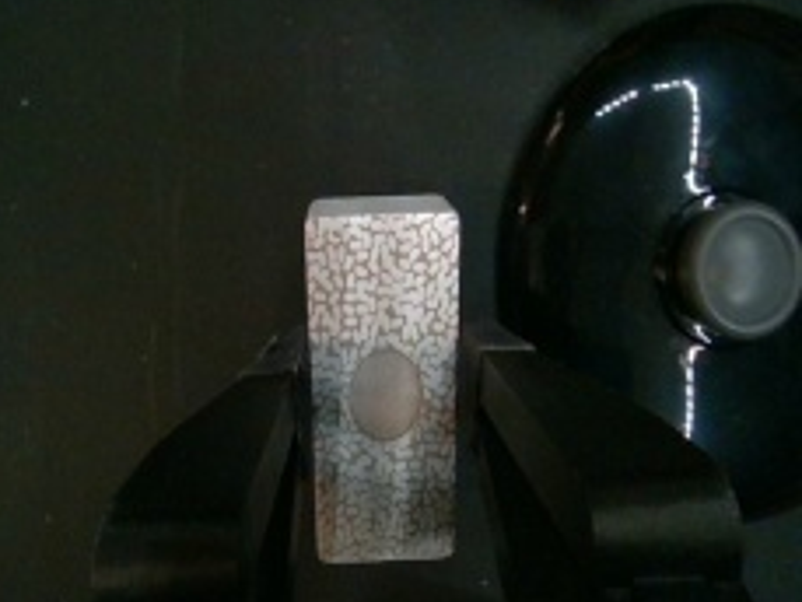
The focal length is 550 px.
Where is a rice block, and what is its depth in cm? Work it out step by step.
Location: (383, 379)
Opposite edges: (313, 379), (453, 379)
Size in pixels = 453 - 313 = 140 px
Physical size ≈ 3.1 cm
Depth = focal length · physical size / size in pixels = 550 · 3.1 / 140 = 12.2 cm
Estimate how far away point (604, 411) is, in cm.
9.0
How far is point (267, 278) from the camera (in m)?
0.19
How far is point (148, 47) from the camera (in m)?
0.19
